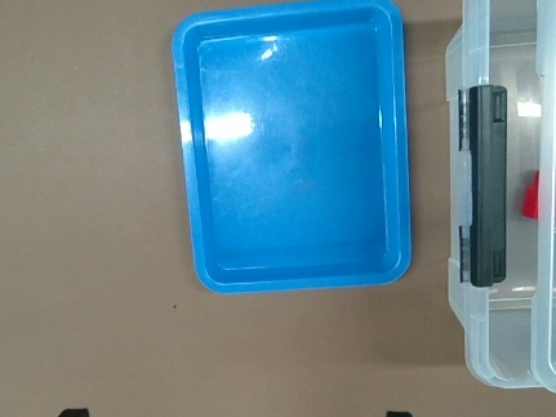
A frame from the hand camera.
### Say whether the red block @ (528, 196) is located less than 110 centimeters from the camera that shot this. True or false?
true

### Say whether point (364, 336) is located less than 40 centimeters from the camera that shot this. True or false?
false

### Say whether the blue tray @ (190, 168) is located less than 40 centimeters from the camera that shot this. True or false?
false

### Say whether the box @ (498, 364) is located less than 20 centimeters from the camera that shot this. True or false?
false

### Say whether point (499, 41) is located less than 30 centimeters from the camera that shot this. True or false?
false

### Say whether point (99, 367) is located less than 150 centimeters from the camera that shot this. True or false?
true

